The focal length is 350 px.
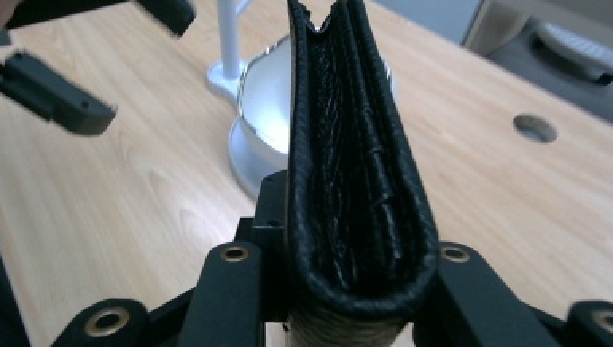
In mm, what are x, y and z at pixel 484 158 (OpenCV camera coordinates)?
(190, -16, 374)

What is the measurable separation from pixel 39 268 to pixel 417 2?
5.414ft

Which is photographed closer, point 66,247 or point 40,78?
point 40,78

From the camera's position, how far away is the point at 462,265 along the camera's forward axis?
72 mm

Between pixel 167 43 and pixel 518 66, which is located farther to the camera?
pixel 518 66

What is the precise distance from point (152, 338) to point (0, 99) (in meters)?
0.45

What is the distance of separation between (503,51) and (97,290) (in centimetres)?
193.4

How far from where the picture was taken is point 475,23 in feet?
4.53

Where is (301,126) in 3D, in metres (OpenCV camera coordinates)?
(-0.001, -0.011, 0.082)

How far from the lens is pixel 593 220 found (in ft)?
1.09

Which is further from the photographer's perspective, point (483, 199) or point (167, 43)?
point (167, 43)

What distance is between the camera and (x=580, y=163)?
15.03 inches

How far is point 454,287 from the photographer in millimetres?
64

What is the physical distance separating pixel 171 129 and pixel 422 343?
0.34 m

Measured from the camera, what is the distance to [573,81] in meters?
1.56

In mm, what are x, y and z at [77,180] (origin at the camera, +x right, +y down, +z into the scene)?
(-212, 7, 311)

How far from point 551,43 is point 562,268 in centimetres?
174.6

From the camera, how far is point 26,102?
0.13 meters

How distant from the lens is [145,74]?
42.1cm

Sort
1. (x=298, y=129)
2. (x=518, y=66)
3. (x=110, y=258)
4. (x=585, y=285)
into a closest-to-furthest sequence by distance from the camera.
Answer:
1. (x=298, y=129)
2. (x=110, y=258)
3. (x=585, y=285)
4. (x=518, y=66)

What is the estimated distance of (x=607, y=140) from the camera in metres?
0.41

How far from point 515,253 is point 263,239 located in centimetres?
29.5

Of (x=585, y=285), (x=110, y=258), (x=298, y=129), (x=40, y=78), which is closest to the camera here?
(x=298, y=129)
